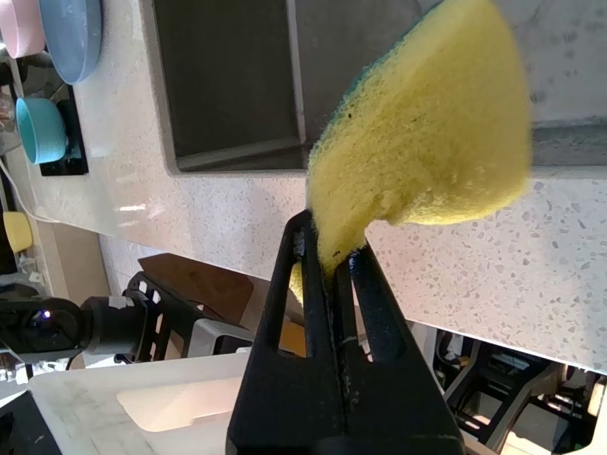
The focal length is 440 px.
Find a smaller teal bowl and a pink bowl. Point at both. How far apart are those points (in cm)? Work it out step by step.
Smaller teal bowl: pixel (36, 112), depth: about 78.8 cm
Pink bowl: pixel (30, 31), depth: about 74.7 cm
Gap across the image: about 12.8 cm
Depth gap = 78.8 - 74.7 = 4.1 cm
Total distance = sqrt(gap across the image^2 + depth gap^2) = sqrt(12.8^2 + 4.1^2) = 13.4 cm
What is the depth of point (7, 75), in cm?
107.3
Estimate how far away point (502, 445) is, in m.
0.936
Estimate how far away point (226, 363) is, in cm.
47.9
